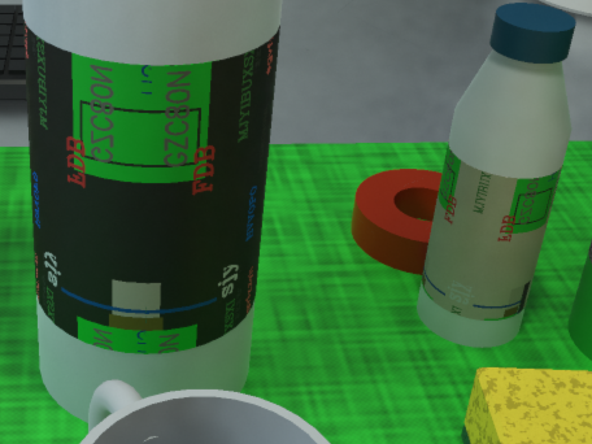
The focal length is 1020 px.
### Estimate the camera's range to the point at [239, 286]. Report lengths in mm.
It's about 378 mm away.

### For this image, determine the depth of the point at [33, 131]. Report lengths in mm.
Around 345 mm.

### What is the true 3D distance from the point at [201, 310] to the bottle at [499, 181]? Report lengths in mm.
I'd say 132 mm.

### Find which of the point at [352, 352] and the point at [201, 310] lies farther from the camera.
The point at [352, 352] is deeper.

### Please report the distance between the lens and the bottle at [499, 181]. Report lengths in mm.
The bottle at [499, 181] sits about 412 mm away.

